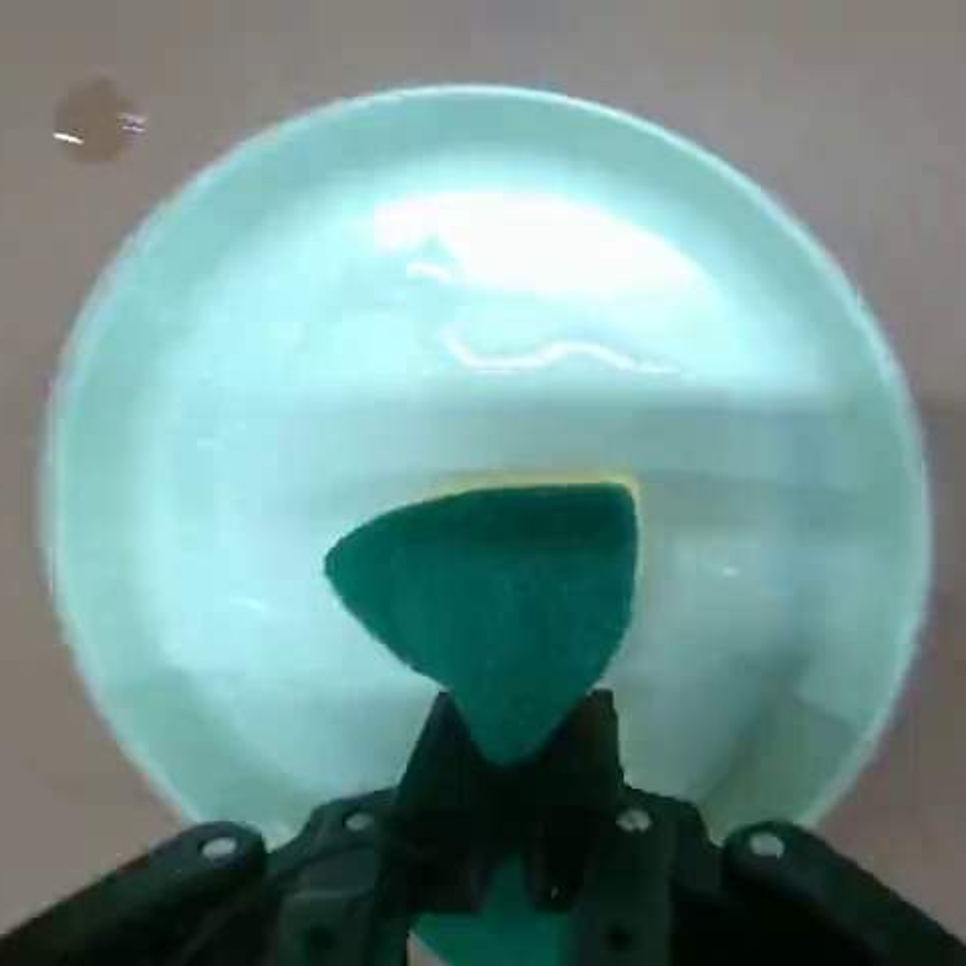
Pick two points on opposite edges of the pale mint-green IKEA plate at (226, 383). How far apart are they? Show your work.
True span ≈ 18.0 cm
Opposite edges: (41, 469), (923, 453)
Span in pixels = √((923 - 41)² + (469 - 453)²) = 882 px
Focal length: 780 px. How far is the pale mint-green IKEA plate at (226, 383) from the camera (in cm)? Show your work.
Depth = focal length · true span / span in pixels = 780 · 18.0 / 882 = 15.9 cm
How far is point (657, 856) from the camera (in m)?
0.095
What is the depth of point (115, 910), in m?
0.084
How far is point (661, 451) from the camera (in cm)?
16.7
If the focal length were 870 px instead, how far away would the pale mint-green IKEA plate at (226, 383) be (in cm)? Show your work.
Depth = focal length · true span / span in pixels = 870 · 18.0 / 882 = 17.8 cm
